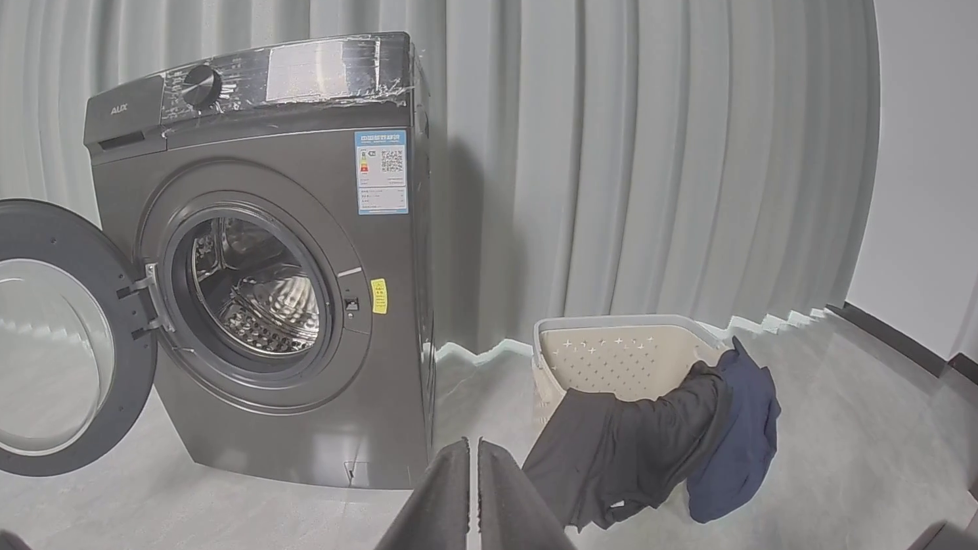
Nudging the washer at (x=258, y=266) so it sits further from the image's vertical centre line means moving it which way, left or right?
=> Left.
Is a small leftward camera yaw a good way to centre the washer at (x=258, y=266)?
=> Yes.
